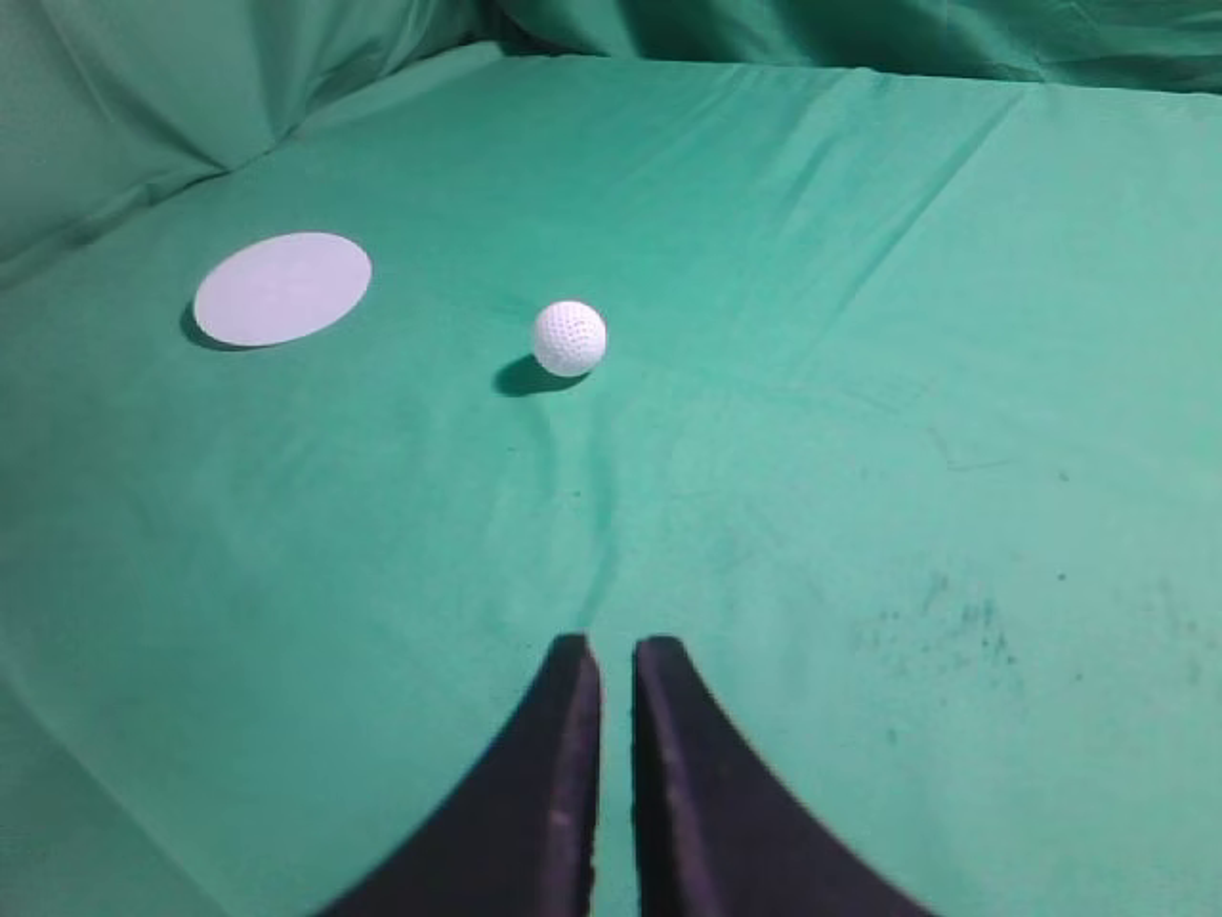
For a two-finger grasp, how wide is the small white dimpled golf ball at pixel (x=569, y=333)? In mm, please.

38 millimeters

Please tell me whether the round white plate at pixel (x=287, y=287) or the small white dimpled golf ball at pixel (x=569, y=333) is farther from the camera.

The round white plate

